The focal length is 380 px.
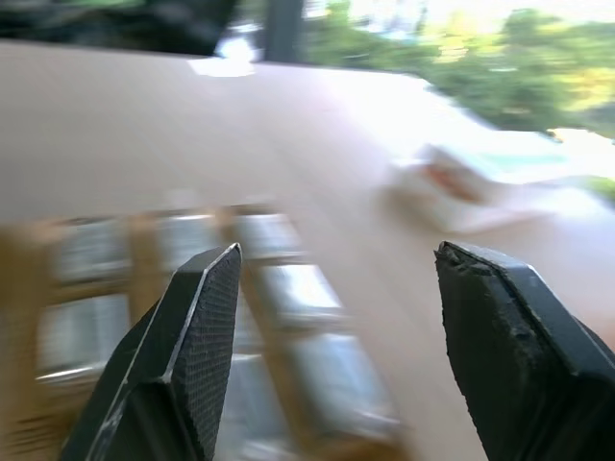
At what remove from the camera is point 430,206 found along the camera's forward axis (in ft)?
1.090

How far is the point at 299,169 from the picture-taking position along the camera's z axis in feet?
1.245

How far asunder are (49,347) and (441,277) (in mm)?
153

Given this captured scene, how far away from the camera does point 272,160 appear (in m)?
0.381

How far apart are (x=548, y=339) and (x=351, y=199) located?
0.297 meters

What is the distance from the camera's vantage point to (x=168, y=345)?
0.201 ft

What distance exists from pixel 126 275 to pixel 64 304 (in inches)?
1.14

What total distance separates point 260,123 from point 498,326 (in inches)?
16.42

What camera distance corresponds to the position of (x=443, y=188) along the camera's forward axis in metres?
0.325

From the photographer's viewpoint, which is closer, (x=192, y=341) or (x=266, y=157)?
(x=192, y=341)

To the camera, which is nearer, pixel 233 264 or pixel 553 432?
pixel 553 432

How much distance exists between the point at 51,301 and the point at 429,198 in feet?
0.931

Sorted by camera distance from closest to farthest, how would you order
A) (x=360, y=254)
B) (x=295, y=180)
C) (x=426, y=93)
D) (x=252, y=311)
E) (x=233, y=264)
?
1. (x=233, y=264)
2. (x=252, y=311)
3. (x=360, y=254)
4. (x=295, y=180)
5. (x=426, y=93)

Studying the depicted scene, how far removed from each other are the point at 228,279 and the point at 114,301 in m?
0.110

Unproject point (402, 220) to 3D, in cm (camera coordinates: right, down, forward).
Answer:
(9.1, -0.8, 34.3)

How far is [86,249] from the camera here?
0.641ft

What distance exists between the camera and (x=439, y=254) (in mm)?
102

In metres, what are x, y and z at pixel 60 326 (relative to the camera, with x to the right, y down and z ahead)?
(-0.103, 0.041, 0.160)

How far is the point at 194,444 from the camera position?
0.208ft

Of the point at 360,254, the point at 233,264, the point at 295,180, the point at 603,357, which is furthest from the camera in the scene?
the point at 295,180

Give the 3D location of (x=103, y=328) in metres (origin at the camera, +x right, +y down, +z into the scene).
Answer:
(-0.085, 0.043, 0.161)

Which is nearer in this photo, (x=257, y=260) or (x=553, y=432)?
(x=553, y=432)

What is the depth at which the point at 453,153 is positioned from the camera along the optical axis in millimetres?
323
